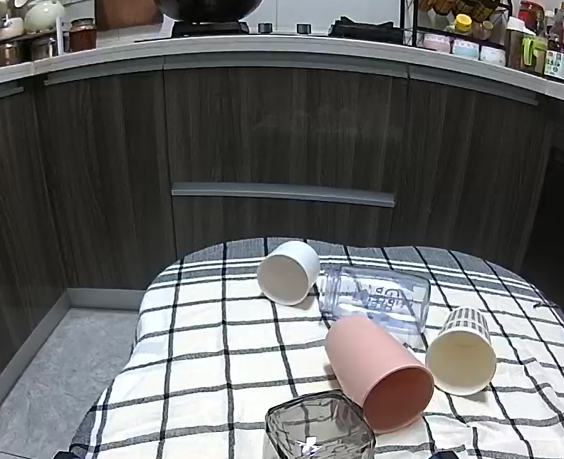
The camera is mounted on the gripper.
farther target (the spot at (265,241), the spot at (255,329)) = spot at (265,241)
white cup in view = True
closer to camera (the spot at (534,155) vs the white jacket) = No white jacket visible
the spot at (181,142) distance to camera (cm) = 110.9
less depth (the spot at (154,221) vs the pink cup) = pink cup
